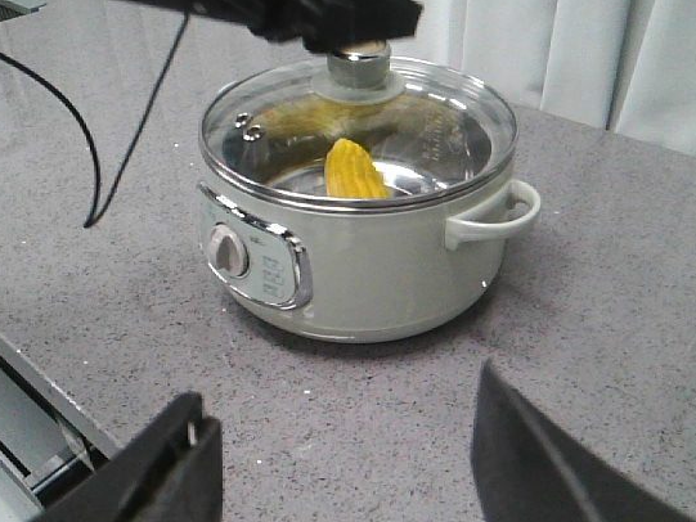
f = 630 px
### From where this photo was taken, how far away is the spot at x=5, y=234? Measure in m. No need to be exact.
0.60 m

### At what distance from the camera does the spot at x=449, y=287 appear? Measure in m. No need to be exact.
0.45 m

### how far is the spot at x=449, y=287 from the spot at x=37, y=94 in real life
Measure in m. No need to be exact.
0.67 m

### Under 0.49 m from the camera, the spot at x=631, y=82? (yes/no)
No

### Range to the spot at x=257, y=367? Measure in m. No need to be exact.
0.47 m

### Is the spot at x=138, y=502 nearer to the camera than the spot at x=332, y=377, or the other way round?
The spot at x=138, y=502

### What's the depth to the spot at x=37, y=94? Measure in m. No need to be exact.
0.84 m

